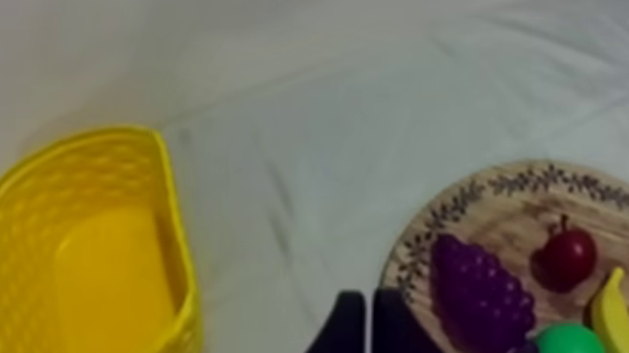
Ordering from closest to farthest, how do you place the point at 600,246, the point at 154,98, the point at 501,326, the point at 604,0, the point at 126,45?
the point at 501,326, the point at 600,246, the point at 126,45, the point at 154,98, the point at 604,0

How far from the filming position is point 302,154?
1.853 ft

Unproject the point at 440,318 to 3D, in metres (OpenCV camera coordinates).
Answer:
(0.107, 0.121, 0.445)

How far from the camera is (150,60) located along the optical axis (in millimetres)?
546

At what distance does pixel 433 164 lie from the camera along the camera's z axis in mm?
543

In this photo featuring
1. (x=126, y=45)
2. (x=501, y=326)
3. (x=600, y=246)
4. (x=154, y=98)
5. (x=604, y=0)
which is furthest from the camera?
(x=604, y=0)

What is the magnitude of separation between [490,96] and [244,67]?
277 millimetres

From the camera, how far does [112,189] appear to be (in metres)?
0.52

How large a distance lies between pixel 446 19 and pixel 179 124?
35.1 centimetres

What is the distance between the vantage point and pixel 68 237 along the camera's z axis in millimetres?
523

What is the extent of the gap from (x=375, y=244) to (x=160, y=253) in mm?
206

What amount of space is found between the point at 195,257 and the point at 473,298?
0.26 meters

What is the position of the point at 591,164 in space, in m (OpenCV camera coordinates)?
(0.291, -0.014, 0.524)

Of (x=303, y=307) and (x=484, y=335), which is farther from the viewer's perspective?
(x=303, y=307)

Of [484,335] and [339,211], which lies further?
[339,211]

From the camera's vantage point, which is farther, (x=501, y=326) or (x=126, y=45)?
(x=126, y=45)

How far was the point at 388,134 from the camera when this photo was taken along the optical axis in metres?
0.57

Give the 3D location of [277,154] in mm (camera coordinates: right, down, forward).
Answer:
(-39, -23, 568)

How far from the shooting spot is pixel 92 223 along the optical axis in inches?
20.93

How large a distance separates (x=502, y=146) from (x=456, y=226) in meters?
0.12

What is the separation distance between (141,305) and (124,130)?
161 millimetres

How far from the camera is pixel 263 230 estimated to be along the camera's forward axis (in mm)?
519

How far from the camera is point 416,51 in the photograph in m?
0.64
